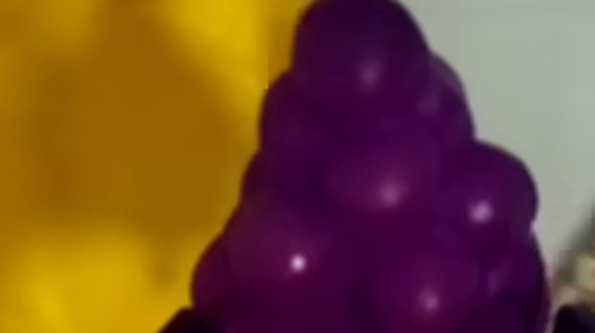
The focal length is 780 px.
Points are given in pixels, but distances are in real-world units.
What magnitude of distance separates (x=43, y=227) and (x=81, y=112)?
60 millimetres

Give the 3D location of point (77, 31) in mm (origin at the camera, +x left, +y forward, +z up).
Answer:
(108, 367, 65)

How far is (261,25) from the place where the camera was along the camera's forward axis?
0.365 meters

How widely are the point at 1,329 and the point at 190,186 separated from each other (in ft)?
0.372

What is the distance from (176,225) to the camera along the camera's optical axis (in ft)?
1.219

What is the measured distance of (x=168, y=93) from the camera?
369 millimetres

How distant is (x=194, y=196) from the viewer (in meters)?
0.371

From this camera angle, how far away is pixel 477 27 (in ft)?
1.198

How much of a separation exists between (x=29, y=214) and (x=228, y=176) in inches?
3.99

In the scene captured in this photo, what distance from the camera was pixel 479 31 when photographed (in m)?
0.365

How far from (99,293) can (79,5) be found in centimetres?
14.0

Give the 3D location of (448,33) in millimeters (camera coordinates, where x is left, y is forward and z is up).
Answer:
(-72, 366, 64)

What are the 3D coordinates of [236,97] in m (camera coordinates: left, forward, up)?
(0.029, 0.368, 0.032)

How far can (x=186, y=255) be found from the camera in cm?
37.2

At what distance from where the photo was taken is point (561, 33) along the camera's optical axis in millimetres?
363

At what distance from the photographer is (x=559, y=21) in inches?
14.30
